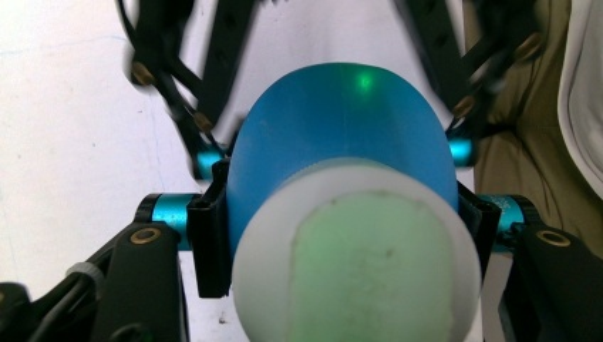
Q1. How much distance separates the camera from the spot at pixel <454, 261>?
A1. around 60 mm

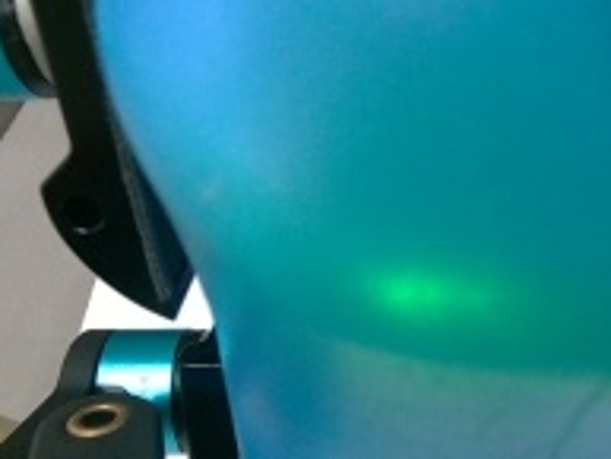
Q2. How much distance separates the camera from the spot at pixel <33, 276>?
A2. around 1276 mm

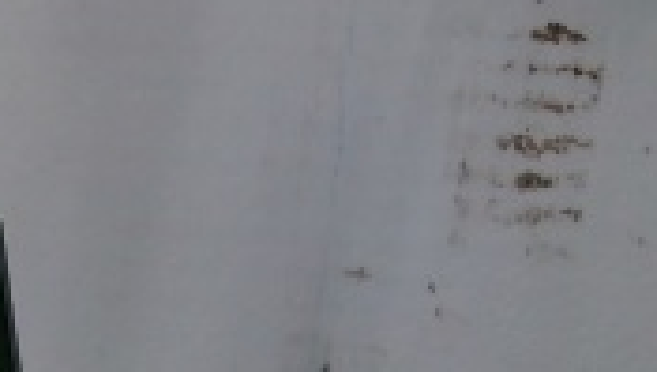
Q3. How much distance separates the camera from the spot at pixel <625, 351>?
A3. around 247 mm

